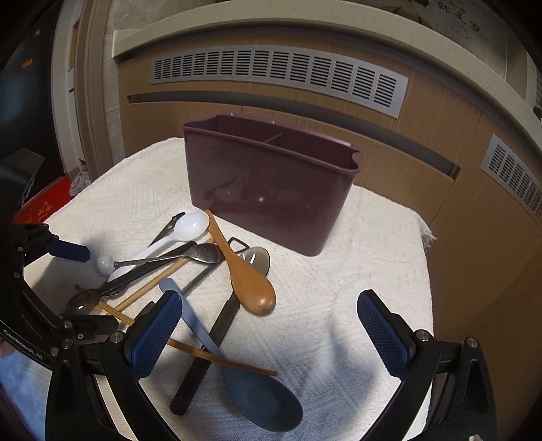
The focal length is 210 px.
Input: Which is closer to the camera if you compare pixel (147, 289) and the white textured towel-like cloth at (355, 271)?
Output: pixel (147, 289)
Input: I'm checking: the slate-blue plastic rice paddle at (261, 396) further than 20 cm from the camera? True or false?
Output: False
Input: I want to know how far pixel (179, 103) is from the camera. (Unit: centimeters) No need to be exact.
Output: I'd estimate 41 cm.
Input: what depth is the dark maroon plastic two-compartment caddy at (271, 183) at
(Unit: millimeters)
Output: Close to 185 mm.
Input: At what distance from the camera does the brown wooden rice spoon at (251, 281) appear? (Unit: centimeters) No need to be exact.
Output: About 17 cm from the camera.
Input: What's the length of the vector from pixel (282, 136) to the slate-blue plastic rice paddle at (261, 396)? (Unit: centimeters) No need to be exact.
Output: Around 25 cm, point to point.
